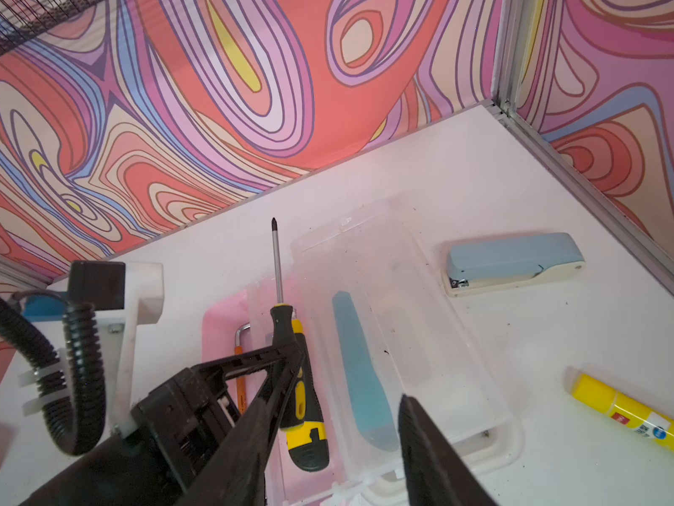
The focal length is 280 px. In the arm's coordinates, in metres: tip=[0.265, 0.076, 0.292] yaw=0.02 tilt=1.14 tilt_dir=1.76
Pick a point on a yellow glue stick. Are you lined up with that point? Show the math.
Yellow glue stick: at (649, 429)
Going straight down, the gripper lands at: (411, 457)
Gap right in the image ≈ 0.209 m
Gap up in the image ≈ 0.015 m
Image right, in the arm's axes = (cos(yaw), sin(yaw)) = (cos(0.02), sin(0.02)) = (1.000, 0.020)
Image up, in the arm's axes = (-sin(yaw), cos(yaw)) = (-0.020, 1.000)
Move = gap right × image right + gap up × image up = 0.209 × (1.000, 0.020) + 0.015 × (-0.020, 1.000) = (0.209, 0.019) m
Goal = tip + move = (0.265, 0.076) + (0.209, 0.019) = (0.474, 0.095) m
Length of the move = √(0.209² + 0.019²) = 0.210 m
Lined up (within 0.02 m)? 0.210 ≥ 0.02, so no
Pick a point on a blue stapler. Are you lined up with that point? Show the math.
Blue stapler: at (513, 262)
Going straight down, the gripper lands at: (411, 457)
Gap right in the image ≈ 0.152 m
Gap up in the image ≈ 0.170 m
Image right, in the arm's axes = (cos(yaw), sin(yaw)) = (cos(0.02), sin(0.02)) = (1.000, 0.020)
Image up, in the arm's axes = (-sin(yaw), cos(yaw)) = (-0.020, 1.000)
Move = gap right × image right + gap up × image up = 0.152 × (1.000, 0.020) + 0.170 × (-0.020, 1.000) = (0.149, 0.173) m
Goal = tip + move = (0.265, 0.076) + (0.149, 0.173) = (0.414, 0.249) m
Length of the move = √(0.149² + 0.173²) = 0.228 m
Lined up (within 0.02 m)? 0.228 ≥ 0.02, so no
